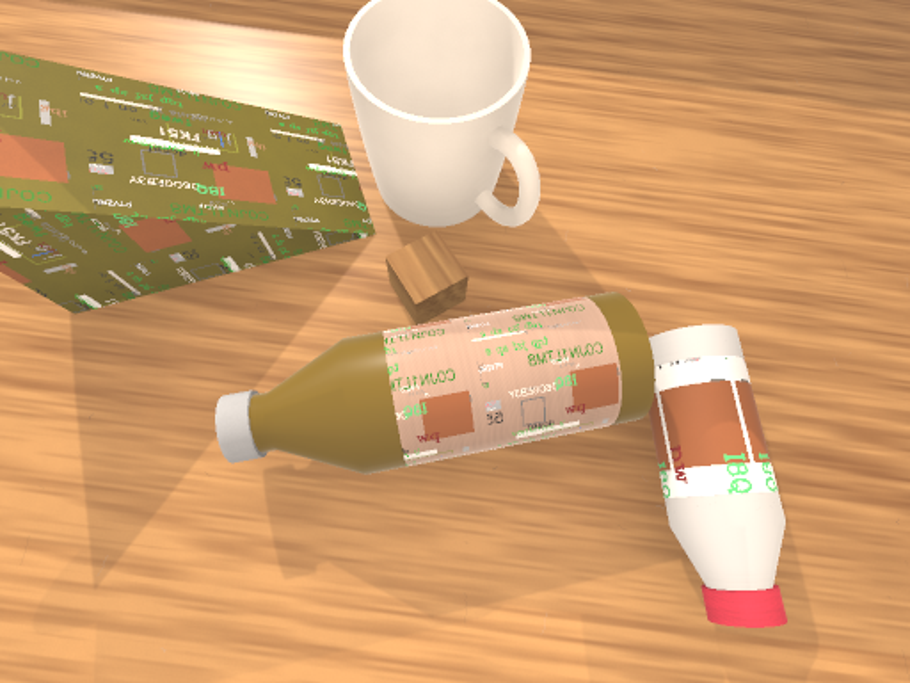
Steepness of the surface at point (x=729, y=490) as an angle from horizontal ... 19 degrees
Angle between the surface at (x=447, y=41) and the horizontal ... 87 degrees
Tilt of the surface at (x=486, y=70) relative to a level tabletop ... 87 degrees
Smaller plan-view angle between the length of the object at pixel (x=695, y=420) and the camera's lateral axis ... 87 degrees
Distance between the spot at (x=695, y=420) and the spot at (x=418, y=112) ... 23.1 cm
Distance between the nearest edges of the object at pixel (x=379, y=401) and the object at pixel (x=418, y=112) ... 4.5 cm
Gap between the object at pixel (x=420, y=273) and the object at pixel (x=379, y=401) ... 1.3 cm
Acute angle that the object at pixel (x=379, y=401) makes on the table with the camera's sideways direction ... 11 degrees
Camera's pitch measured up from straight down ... 19 degrees
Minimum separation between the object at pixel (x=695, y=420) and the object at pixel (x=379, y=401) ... 1.0 cm
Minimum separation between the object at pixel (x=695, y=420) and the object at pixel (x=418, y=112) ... 8.3 cm
